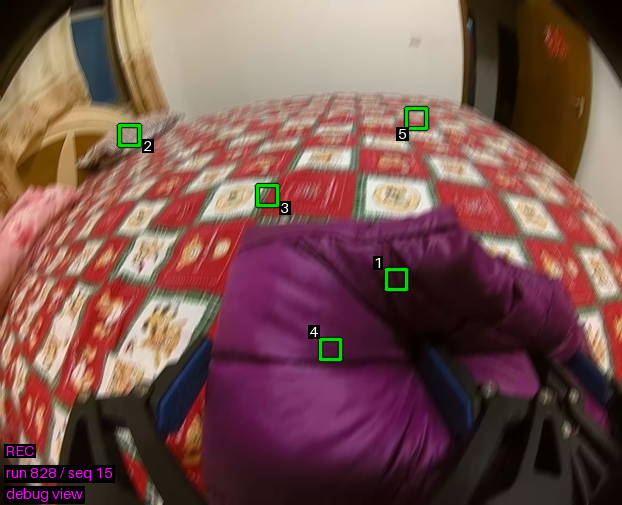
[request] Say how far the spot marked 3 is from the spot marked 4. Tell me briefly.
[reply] It comes to 22.3 centimetres.
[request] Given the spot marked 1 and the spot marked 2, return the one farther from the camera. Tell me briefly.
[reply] I'd go with the spot marked 2.
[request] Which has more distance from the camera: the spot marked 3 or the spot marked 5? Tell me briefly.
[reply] The spot marked 5, it's more distant.
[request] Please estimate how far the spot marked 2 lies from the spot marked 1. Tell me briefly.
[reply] It comes to 137.3 centimetres.
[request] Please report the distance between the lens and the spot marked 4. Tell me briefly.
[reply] 8.4 centimetres from the camera.
